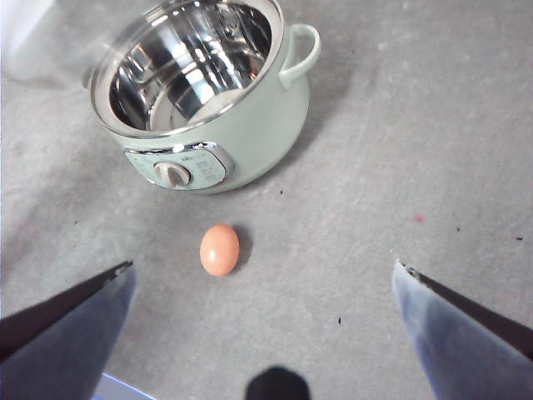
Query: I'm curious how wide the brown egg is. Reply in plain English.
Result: A gripper closing on the brown egg needs an opening of about 4.3 cm.
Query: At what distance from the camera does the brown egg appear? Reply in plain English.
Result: The brown egg lies at roughly 40.3 cm from the camera.
